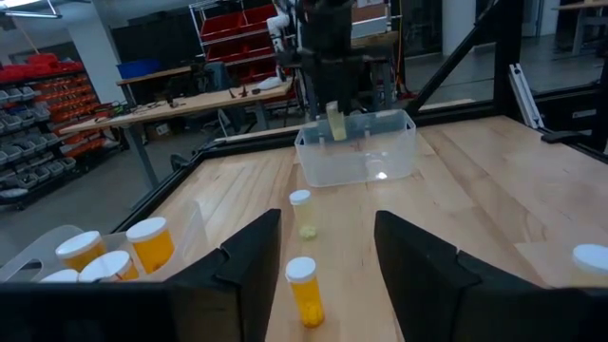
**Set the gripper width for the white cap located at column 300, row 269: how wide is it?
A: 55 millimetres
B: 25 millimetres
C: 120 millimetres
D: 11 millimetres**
B

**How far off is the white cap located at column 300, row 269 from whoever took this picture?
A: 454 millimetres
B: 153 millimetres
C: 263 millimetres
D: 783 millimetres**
C

